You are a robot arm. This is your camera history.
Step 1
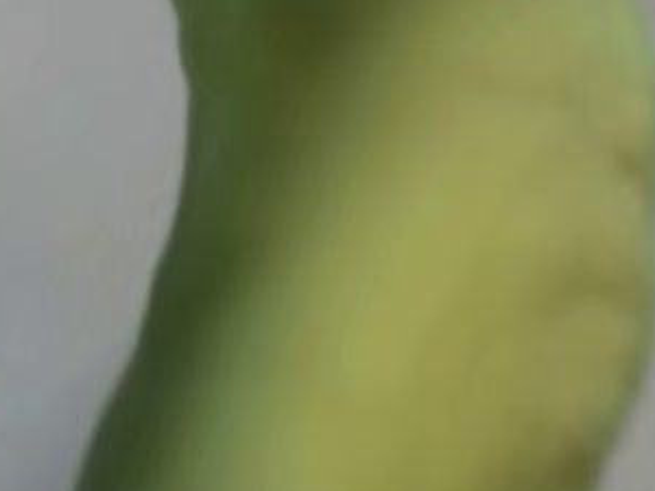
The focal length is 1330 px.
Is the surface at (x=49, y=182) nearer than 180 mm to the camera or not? No.
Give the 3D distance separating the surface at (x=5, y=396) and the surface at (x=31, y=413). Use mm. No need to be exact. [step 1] 8
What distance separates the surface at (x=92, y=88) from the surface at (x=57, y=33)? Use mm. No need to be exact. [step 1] 19
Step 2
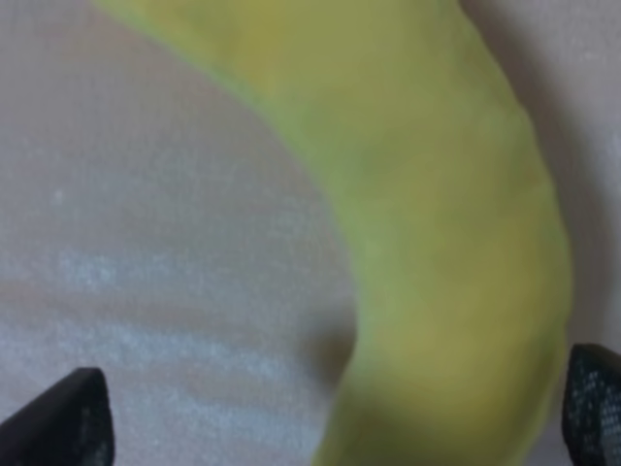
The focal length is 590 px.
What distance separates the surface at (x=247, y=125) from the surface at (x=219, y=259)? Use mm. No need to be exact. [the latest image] 38
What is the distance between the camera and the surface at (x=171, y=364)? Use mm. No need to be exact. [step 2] 174
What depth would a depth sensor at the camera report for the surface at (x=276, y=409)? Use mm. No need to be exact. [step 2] 171
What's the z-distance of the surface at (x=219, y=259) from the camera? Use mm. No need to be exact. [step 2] 164
